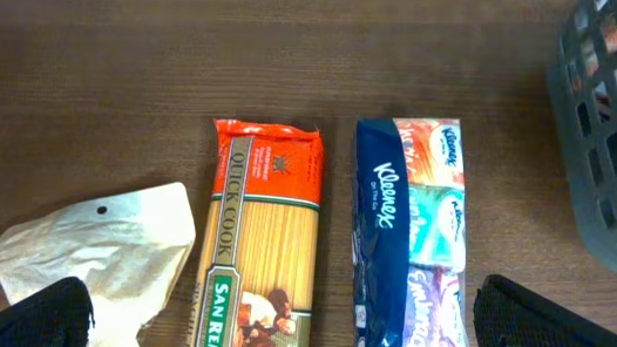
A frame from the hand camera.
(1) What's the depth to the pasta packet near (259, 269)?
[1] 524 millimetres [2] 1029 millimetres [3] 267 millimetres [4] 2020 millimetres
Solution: 3
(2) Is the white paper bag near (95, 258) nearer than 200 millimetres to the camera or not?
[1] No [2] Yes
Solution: 1
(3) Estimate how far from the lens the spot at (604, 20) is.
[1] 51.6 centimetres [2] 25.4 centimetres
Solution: 2
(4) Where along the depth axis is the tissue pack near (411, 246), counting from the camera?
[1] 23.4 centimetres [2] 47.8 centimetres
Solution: 1
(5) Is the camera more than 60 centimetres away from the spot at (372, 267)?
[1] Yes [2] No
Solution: 2
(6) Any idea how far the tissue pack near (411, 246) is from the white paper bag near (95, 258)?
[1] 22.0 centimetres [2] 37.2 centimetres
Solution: 1
